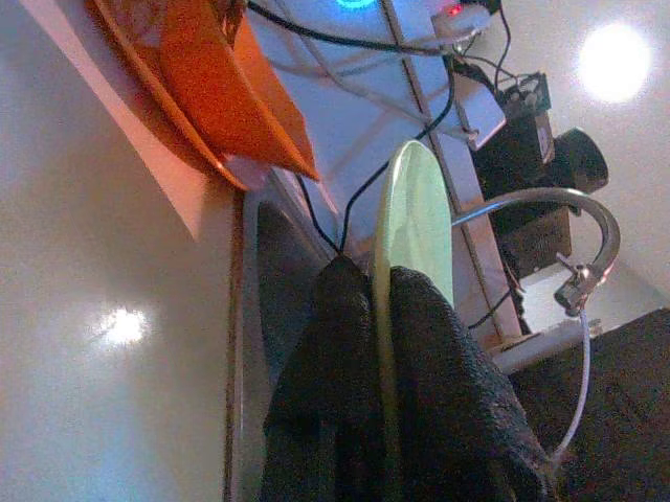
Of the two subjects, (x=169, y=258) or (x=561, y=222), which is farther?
(x=561, y=222)

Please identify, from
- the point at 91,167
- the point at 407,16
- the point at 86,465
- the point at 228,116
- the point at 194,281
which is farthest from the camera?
the point at 407,16

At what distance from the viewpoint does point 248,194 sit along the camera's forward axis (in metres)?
0.358

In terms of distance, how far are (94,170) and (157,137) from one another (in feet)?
0.234

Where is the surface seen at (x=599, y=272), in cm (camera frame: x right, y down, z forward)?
(28.3, 1.9, 46.2)

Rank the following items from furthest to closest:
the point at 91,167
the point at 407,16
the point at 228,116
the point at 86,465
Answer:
the point at 407,16 > the point at 228,116 > the point at 91,167 > the point at 86,465

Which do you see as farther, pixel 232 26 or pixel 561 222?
pixel 561 222

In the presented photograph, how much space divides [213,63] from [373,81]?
12.67 inches

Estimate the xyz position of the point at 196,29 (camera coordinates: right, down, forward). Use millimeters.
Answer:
(-75, -119, 222)

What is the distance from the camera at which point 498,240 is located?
27.25 inches

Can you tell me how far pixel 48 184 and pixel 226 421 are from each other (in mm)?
104

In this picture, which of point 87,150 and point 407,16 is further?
point 407,16

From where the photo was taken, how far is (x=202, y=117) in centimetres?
25.6

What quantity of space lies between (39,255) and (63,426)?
1.80 inches

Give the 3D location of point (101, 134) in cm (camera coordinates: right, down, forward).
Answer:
(-9.7, -5.0, 17.4)

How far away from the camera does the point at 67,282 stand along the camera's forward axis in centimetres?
12.0

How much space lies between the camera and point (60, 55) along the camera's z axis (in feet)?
0.561

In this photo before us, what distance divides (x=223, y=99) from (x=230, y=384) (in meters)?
0.155

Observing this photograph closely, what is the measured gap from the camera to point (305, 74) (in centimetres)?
49.1

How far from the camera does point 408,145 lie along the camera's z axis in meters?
0.152

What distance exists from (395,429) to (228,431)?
4.65 inches

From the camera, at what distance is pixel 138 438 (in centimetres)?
11.8

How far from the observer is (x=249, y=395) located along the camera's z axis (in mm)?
191
